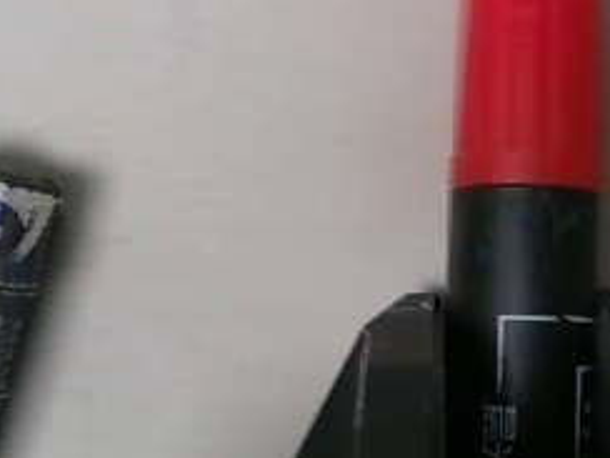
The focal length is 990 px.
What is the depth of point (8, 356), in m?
0.121
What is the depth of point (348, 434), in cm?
9.3
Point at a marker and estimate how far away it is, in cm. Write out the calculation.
Pixel: (528, 158)
Opposite edges: (449, 324), (594, 328)
Size in pixels = √((594 - 449)² + (328 - 324)²) = 145 px
Real size ≈ 1.6 cm
Depth = focal length × real size / size in pixels = 990 × 1.6 / 145 = 10.9 cm
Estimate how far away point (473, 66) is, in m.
0.112
